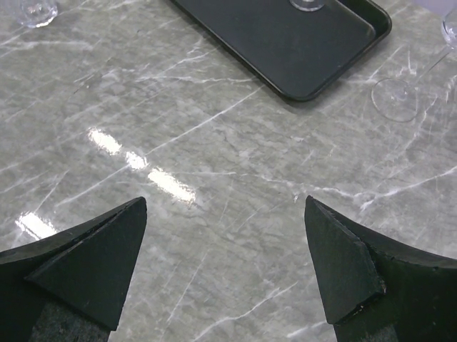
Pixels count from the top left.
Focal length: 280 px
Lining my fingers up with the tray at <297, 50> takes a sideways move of 102 mm right.
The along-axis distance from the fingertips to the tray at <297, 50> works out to 343 mm.
